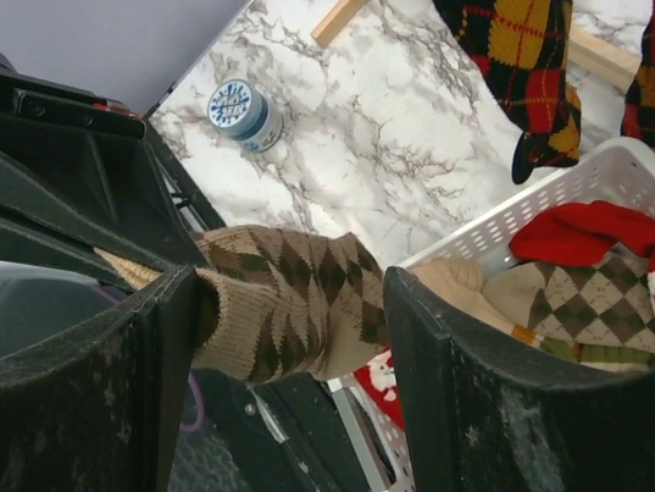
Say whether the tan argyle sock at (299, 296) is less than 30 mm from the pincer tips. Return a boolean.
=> false
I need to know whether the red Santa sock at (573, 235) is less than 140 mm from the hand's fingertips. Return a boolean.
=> false
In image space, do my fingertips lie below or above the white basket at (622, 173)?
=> below
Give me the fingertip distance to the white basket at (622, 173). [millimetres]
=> 344
